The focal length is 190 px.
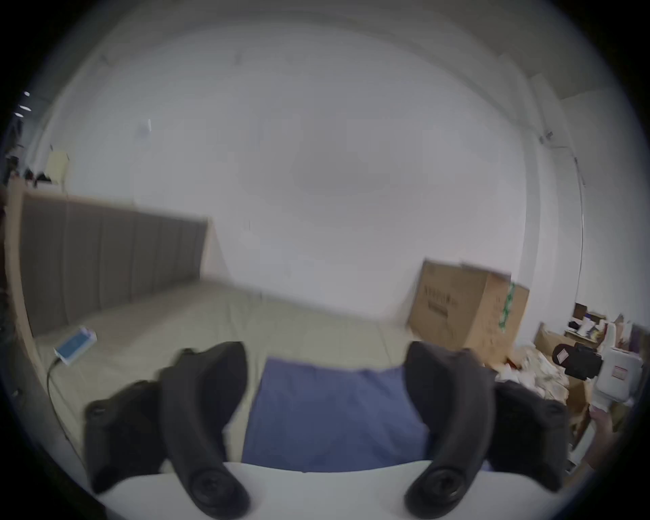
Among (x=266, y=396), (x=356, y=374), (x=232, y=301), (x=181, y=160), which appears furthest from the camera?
(x=181, y=160)

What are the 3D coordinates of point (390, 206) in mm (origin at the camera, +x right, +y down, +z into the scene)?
(440, -371, 1220)

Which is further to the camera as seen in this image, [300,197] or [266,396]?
[300,197]

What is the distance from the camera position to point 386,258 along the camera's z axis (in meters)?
1.259

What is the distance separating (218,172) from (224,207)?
26.1 cm

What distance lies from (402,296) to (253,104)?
1.804m

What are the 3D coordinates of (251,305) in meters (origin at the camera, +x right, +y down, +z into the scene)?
(-0.368, 0.220, 0.898)

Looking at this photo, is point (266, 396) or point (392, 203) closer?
point (266, 396)

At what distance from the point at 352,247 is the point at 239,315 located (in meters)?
0.796

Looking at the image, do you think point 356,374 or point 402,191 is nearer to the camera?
point 356,374

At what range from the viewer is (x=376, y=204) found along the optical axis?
121.3 centimetres

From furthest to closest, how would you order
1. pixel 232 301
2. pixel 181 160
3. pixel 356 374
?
pixel 181 160
pixel 232 301
pixel 356 374

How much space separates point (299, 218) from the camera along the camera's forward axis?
119.1cm

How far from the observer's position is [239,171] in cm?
112.3

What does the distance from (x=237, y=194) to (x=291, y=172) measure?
38.6 centimetres

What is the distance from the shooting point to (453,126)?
115.6 centimetres

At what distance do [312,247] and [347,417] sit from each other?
0.983 metres

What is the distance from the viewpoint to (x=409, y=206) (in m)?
1.228

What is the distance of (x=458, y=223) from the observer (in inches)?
49.71

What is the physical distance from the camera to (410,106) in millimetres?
1123

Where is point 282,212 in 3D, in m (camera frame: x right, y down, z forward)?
(-0.270, -0.306, 1.180)

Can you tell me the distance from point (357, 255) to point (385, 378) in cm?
81.7

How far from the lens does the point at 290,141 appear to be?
1.122 m
